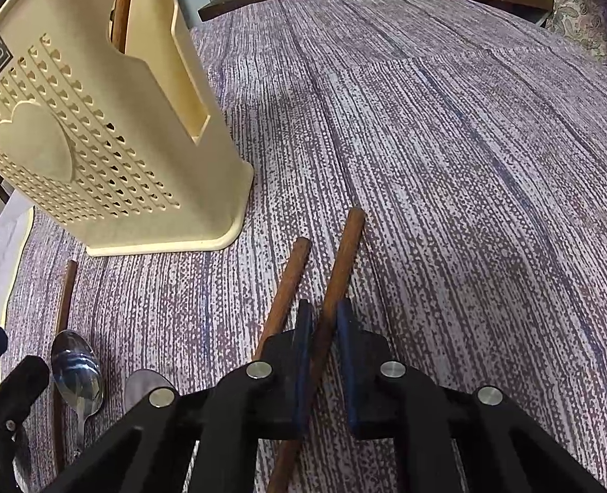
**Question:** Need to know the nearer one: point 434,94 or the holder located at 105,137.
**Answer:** the holder located at 105,137

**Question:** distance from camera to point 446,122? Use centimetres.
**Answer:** 17.2cm

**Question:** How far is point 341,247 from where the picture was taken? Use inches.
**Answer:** 5.7in

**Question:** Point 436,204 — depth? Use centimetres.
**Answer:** 14.5cm

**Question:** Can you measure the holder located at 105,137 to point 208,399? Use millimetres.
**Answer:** 99mm

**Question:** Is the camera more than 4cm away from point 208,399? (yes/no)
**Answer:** yes

